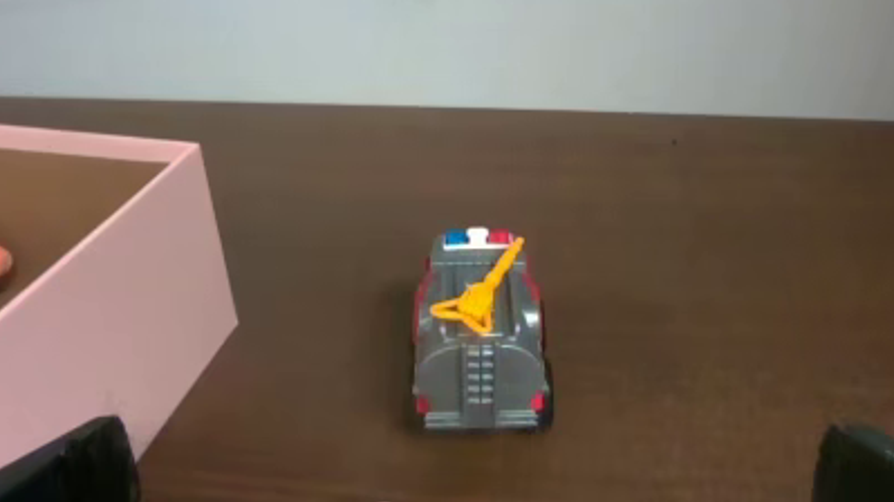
The lateral shift required before the jaws line up with the box at pixel (84, 341) is 14.3cm left.
In the gripper's forward direction, the gap from the tips to the box at pixel (84, 341) measures 13.8cm.
